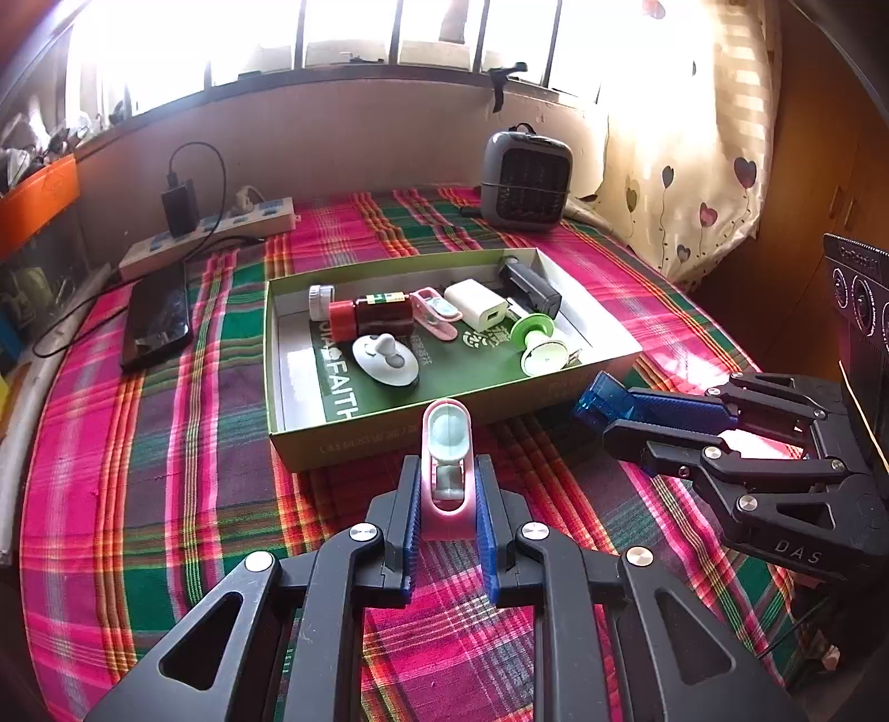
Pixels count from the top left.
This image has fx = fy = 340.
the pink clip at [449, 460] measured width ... 1.7 cm.
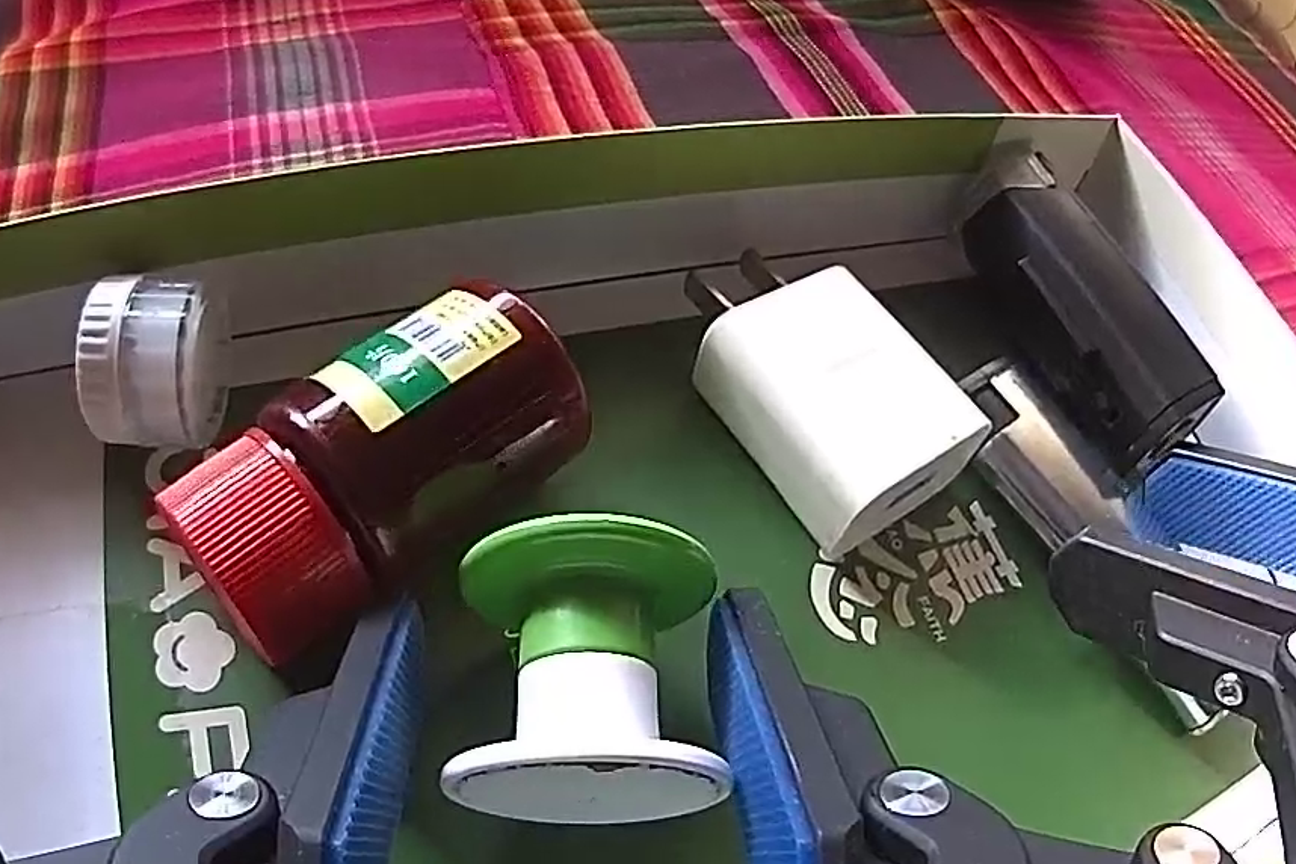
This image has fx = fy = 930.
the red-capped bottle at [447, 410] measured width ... 2.7 cm.
